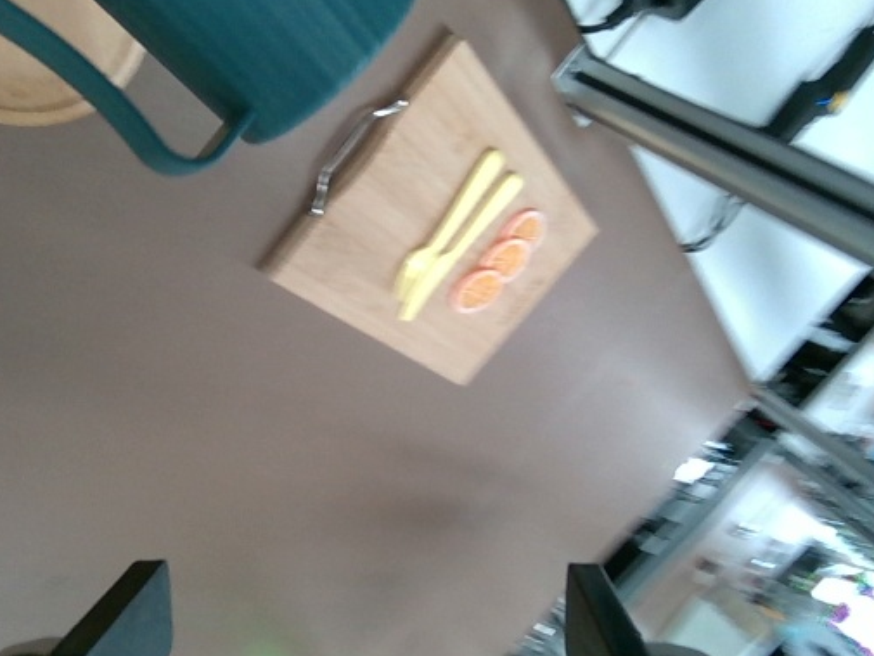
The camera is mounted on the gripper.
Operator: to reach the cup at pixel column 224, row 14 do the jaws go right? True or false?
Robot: False
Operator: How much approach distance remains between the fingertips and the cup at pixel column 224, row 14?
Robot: Estimated 0.02 m.
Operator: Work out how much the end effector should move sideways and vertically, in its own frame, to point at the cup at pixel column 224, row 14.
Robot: It's 0.04 m to the left and 0.15 m up in the gripper's frame.
